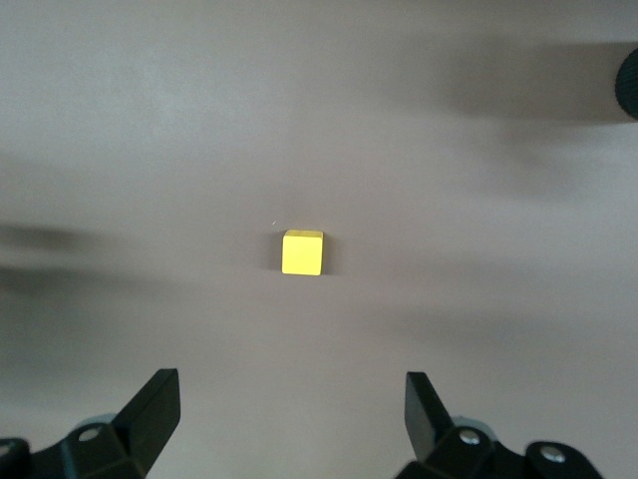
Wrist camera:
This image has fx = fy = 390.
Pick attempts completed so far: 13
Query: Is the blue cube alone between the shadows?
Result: The cube is yellow, not blue.
Query: How big is the gap between the gripper tips and the yellow block at (302, 252)? Reply in plain English.
Result: The yellow block at (302, 252) sits 32.6 cm from the gripper's fingertips.
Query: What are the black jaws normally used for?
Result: They are used for gripping and picking up objects.
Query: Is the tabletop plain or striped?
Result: Plain, with soft shadows.
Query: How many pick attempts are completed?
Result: 13 attempts
